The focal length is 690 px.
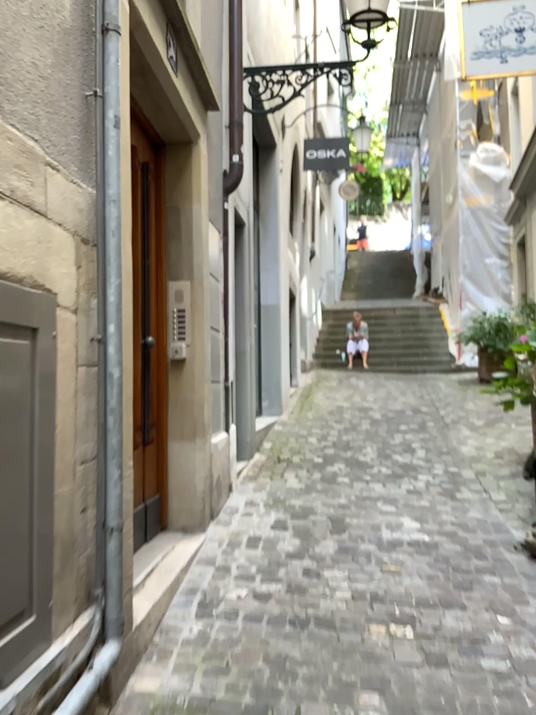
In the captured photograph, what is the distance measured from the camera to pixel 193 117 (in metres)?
3.51

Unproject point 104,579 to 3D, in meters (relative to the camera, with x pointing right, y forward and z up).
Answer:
(-0.48, 2.04, -0.65)

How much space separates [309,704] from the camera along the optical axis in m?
2.16

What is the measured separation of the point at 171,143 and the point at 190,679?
253 centimetres

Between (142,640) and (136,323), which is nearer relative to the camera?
(142,640)

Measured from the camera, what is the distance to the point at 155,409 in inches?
137

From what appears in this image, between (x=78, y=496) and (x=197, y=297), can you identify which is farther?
(x=197, y=297)

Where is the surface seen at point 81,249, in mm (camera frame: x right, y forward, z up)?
(-519, 1929, 301)

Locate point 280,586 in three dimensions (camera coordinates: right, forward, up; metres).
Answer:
(0.05, 3.05, -1.00)

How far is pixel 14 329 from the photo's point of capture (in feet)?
5.03

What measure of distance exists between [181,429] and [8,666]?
7.15 ft

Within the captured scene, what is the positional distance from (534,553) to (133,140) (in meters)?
2.78

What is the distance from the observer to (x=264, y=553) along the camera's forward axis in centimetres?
344

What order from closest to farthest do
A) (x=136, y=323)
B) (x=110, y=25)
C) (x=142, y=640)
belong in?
1. (x=110, y=25)
2. (x=142, y=640)
3. (x=136, y=323)

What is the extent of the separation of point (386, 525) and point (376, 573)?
726 mm

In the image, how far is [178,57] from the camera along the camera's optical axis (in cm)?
323

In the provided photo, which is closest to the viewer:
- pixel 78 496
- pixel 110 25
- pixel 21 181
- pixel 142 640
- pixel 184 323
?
pixel 21 181

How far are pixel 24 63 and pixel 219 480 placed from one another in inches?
123

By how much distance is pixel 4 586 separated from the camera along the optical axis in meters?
1.48

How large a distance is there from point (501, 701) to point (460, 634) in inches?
17.0

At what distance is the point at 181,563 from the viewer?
3.21m

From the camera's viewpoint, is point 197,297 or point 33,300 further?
point 197,297

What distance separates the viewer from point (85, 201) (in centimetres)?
197
